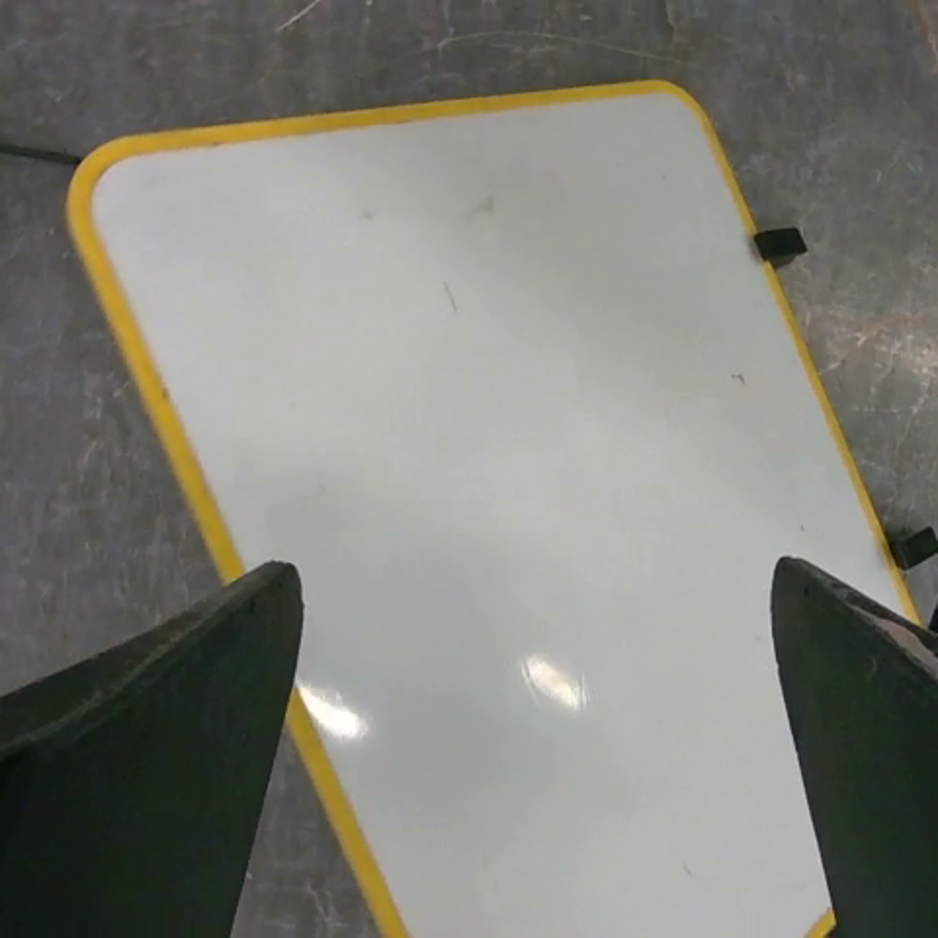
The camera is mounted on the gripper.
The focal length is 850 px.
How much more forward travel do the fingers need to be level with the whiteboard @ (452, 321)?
145 mm
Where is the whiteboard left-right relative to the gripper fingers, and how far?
Left 28 mm
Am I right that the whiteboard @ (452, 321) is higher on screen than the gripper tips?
Yes
